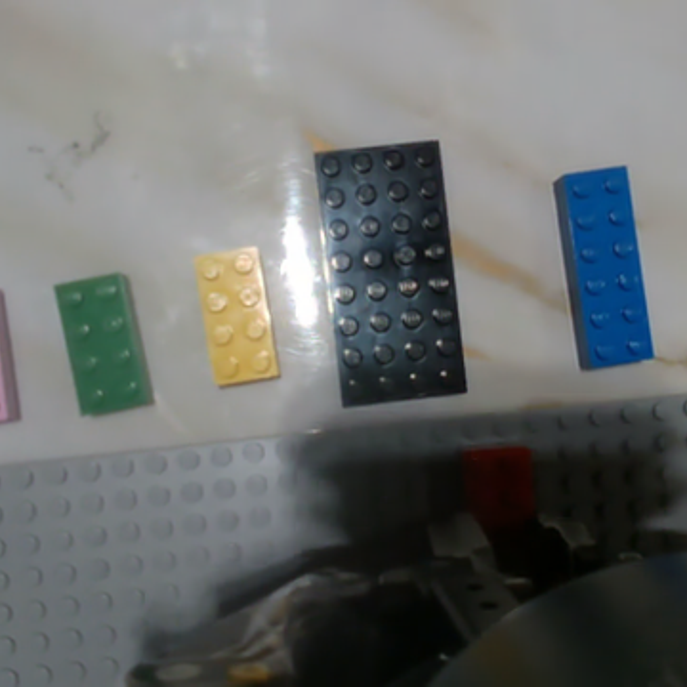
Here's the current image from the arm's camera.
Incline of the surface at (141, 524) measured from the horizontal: 0 degrees
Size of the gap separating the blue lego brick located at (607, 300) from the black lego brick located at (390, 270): 1 inch
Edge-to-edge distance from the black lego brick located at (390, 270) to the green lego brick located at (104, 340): 2 inches
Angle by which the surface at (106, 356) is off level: 4 degrees
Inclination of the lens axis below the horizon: 87 degrees
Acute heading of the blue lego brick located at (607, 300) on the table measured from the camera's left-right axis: 81 degrees
